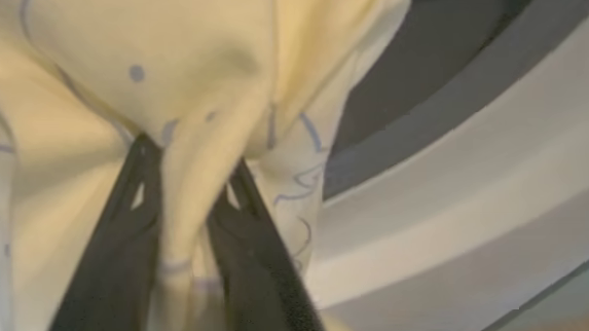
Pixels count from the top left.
Operator: Answer this for the image: the surface at [521, 118] closer to the camera than the surface at [463, 54]?
Robot: No.
Operator: Find the depth of the washing machine at pixel [560, 66]. Report lengths in inches.
Robot: 7.7
Operator: Can you tell how far the surface at [354, 155] is from the camera? Report lengths in inches.
Robot: 8.0
Operator: Estimate the true distance between the surface at [354, 155] and the washing machine at pixel [560, 66]. Report lengths in inches.
Robot: 3.1
Operator: I need the actual distance from the surface at [456, 88] to the surface at [463, 54], not the on-screen one. Report lengths in inches.
Robot: 0.5
Operator: Which one is farther, camera-wise: the surface at [456, 88] or the surface at [323, 288]?
Robot: surface at [323, 288]
